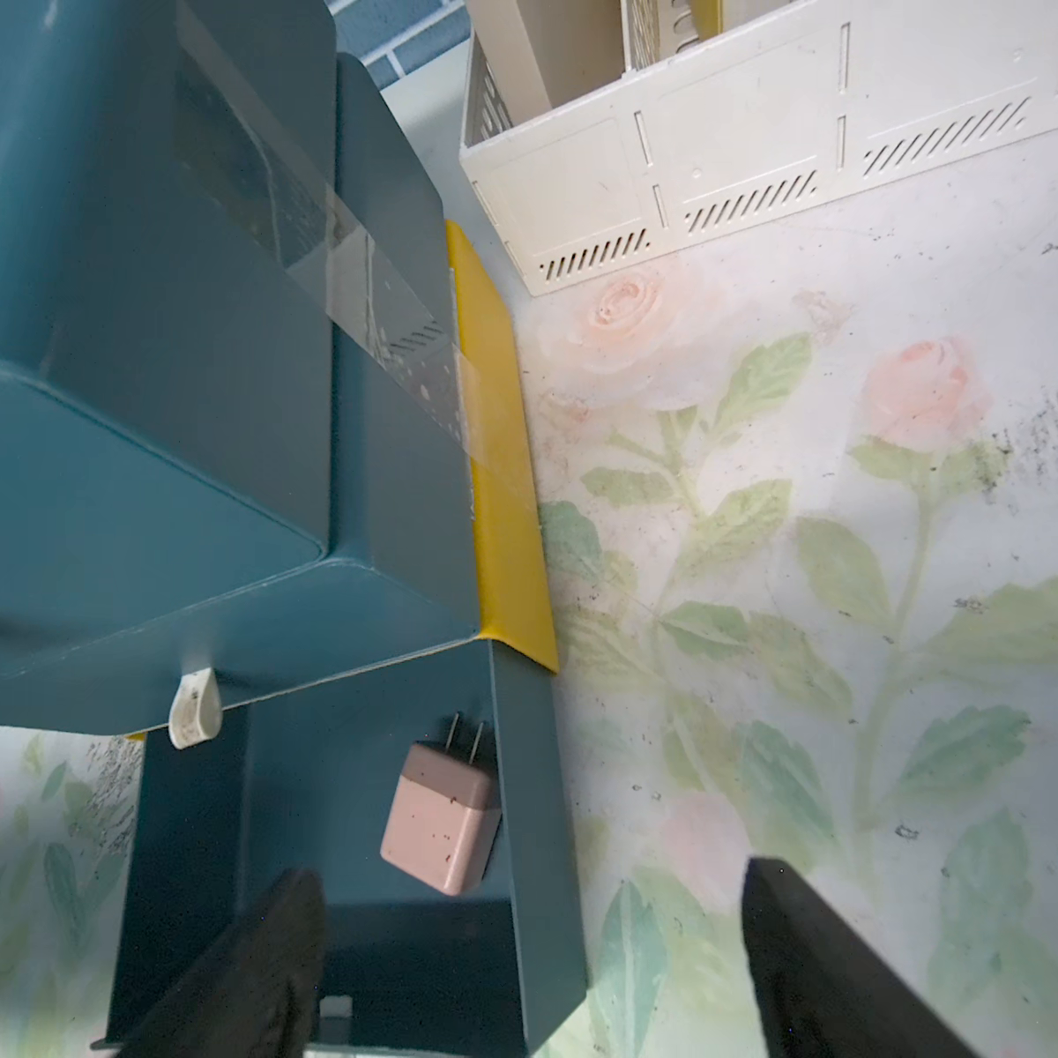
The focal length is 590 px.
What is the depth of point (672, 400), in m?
0.291
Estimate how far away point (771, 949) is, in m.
0.083
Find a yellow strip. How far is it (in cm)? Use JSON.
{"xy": [517, 619], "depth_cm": 23.2}
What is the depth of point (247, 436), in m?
0.121
